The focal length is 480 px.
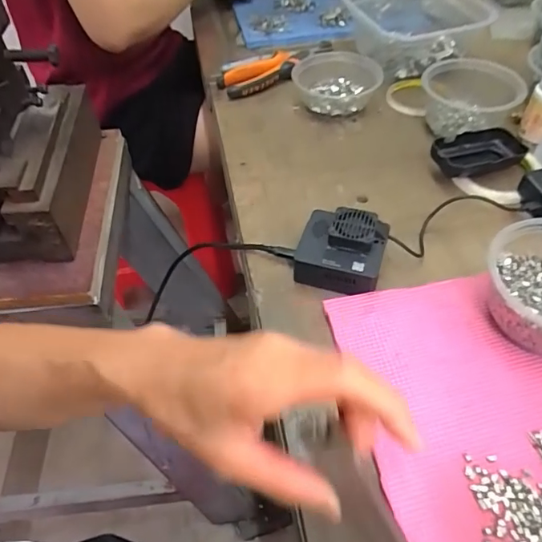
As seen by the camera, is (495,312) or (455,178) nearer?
(495,312)

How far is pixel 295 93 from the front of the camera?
25.06 inches

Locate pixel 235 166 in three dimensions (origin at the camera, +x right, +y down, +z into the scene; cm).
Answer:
(-4.3, -12.7, 57.8)

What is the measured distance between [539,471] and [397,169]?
13.75 inches

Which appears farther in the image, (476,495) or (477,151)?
(477,151)

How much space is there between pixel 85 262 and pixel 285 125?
30.1 cm

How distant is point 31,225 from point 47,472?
872 millimetres

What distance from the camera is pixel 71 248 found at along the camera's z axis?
1.680 feet

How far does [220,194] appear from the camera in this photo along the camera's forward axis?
1315mm

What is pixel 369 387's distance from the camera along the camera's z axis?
0.663 ft

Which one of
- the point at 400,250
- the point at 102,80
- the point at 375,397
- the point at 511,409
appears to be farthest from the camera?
the point at 102,80

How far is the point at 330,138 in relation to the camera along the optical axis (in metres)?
0.596

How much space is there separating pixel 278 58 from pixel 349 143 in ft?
0.577

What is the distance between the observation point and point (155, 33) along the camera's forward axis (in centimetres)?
78.2

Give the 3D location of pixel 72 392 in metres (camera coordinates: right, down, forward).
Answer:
(-0.121, 0.074, 0.292)

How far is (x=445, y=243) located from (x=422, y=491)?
249 mm

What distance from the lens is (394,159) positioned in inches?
22.53

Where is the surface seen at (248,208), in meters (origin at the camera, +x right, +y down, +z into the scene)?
(-0.024, -0.070, 0.530)

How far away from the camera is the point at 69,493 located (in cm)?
84.4

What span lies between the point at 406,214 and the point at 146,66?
0.539 m

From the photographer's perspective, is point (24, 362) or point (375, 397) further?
point (24, 362)

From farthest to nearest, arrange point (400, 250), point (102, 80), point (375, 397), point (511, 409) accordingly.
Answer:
point (102, 80) → point (400, 250) → point (511, 409) → point (375, 397)

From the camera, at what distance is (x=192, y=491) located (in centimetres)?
83.6
